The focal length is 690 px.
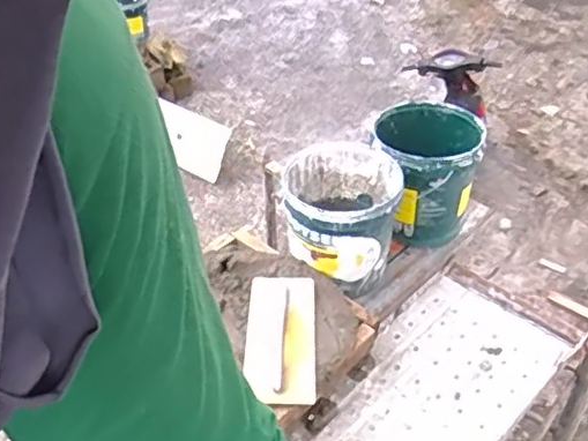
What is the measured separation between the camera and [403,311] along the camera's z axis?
1.861 m

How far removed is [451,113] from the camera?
2030 mm

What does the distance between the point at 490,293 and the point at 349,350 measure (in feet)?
1.798

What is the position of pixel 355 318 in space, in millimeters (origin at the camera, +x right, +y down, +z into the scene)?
(146, 233, 1645)

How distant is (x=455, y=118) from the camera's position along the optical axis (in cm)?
202.4

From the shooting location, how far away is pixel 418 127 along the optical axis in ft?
6.654

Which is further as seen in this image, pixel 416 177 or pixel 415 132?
pixel 415 132

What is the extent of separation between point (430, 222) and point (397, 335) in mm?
330

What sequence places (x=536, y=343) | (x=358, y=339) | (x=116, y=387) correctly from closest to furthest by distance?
(x=116, y=387)
(x=358, y=339)
(x=536, y=343)

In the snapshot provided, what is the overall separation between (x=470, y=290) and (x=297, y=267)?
1.695ft

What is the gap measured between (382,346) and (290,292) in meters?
0.319

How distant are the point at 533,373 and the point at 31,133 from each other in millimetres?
1759

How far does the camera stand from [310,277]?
168.3cm

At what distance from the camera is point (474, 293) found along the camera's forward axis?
191.6cm

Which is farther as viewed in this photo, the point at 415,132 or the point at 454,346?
the point at 415,132

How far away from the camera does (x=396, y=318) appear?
73.32 inches

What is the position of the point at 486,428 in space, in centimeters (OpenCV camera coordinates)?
(44.7, 48.4, 160.7)

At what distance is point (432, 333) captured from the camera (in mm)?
1815

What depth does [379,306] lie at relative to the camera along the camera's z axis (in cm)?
183.0

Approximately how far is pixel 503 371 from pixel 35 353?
168.6 centimetres

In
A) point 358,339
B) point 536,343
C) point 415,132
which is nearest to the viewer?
point 358,339

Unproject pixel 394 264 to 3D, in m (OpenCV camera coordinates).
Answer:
(0.279, 0.124, 1.917)
